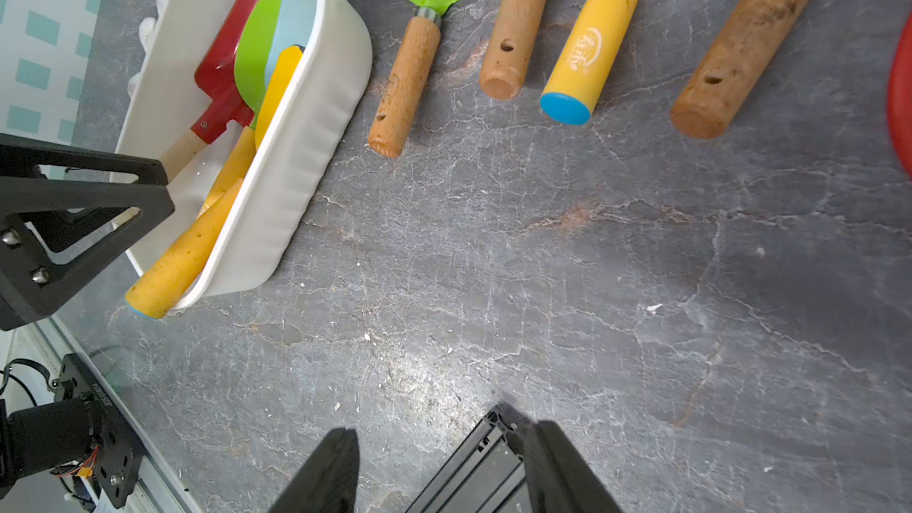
In camera terms, does the TCP go up or down to point at the black bar at x=470, y=495? Answer in a sentence.
Answer:
Per the wrist feed, pointing the jaws at the black bar at x=470, y=495 needs a move down.
How far off is the black bar at x=470, y=495 from whoever took this picture? Answer in a sentence.
Answer:
The distance between the camera and the black bar at x=470, y=495 comes out to 19.7 cm.
How much lateral travel brings the tool tip in line with the black bar at x=470, y=495? Answer in a sentence.
Answer:
The lateral offset of the black bar at x=470, y=495 from the gripper fingertips is 1.4 cm to the right.
